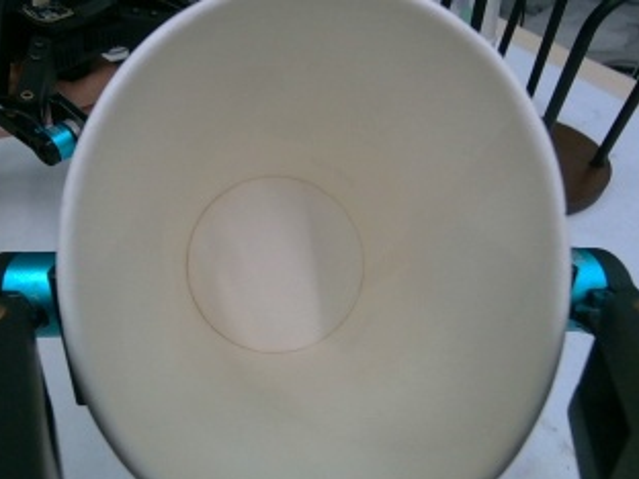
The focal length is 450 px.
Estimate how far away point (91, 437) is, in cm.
20.9
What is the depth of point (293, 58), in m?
0.08
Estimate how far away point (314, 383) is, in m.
0.09
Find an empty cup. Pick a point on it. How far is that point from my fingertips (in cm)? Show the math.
Where the fingertips would meet: pixel (290, 271), depth ≈ 11.2 cm
Empty cup: pixel (304, 254), depth ≈ 11.0 cm
Ahead = object depth - fingertip depth = 11.0 - 11.2 = -0.2 cm
Right of the fingertips ≈ 0.3 cm
Down from the fingertips ≈ -0.4 cm
Straight-line distance = √(ahead² + right² + down²) = √((-0.2)² + 0.3² + (-0.4)²) = 0.5 cm
